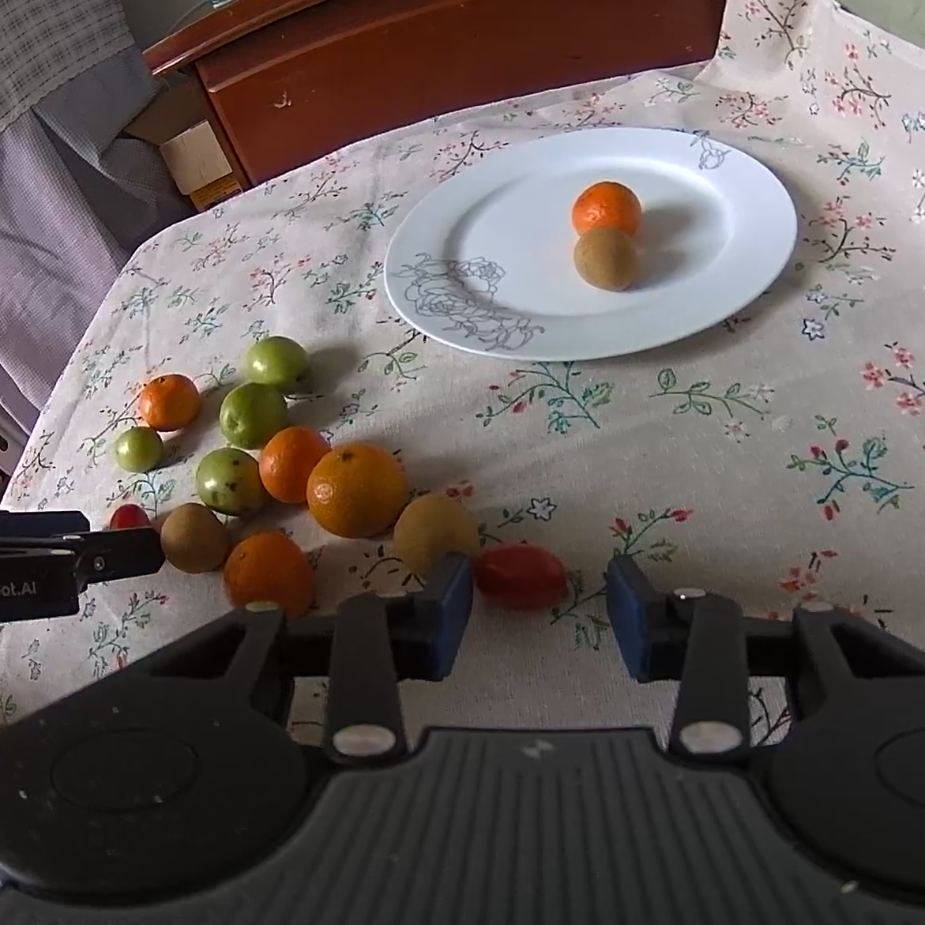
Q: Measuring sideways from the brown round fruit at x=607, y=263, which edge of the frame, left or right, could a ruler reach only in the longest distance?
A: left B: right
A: A
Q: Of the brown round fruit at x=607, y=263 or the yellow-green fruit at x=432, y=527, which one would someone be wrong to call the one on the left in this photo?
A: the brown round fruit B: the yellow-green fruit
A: A
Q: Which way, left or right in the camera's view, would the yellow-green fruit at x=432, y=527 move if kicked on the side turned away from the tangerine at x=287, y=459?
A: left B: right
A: A
